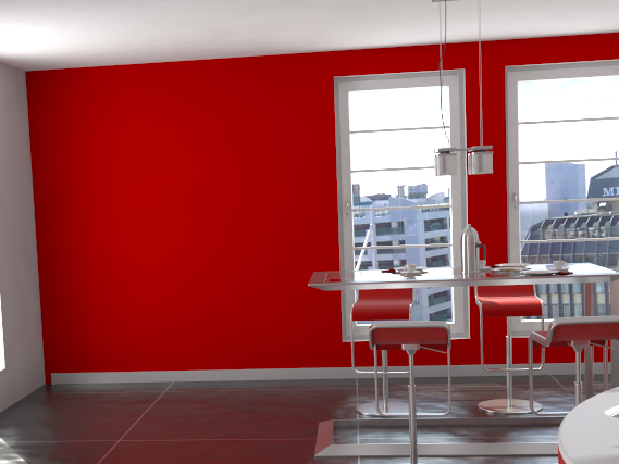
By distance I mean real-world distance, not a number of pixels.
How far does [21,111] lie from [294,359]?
9.76 ft

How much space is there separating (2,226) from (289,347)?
2463mm

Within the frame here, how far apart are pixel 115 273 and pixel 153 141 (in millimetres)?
1122

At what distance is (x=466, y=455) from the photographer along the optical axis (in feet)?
17.9

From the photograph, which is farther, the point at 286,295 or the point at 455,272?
the point at 286,295

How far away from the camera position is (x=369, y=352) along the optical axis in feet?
25.5

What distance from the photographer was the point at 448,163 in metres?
5.63

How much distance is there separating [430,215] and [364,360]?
4.16ft

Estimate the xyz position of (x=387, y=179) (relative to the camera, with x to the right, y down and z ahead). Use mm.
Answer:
(618, -412, 7836)

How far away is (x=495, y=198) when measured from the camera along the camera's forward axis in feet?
25.2

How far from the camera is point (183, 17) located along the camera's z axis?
19.3ft

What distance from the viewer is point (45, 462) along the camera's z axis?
18.0 ft

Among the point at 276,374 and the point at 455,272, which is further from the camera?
the point at 276,374

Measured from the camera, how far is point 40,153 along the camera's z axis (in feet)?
25.7

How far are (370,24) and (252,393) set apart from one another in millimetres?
2827

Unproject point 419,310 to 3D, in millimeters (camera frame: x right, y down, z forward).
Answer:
(881, 635, 7870)

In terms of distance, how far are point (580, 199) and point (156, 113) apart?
3.41 metres

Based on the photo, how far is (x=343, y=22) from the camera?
6.41 metres

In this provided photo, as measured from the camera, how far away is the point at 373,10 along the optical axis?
6046 millimetres

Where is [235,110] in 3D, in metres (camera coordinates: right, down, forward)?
(-0.59, -0.97, 7.74)

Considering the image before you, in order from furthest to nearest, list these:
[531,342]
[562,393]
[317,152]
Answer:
1. [317,152]
2. [562,393]
3. [531,342]

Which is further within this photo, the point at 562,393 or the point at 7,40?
the point at 562,393

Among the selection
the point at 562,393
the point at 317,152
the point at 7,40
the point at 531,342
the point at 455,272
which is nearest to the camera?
the point at 531,342
